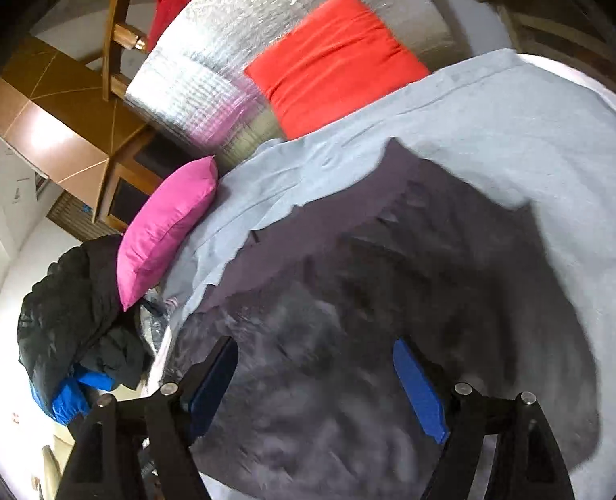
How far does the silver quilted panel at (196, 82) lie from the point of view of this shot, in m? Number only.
0.622
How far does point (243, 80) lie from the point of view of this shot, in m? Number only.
0.640
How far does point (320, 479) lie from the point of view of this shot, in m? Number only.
0.107
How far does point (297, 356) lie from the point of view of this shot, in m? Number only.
0.169
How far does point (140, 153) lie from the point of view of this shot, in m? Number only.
0.717
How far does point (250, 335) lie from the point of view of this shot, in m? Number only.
0.221
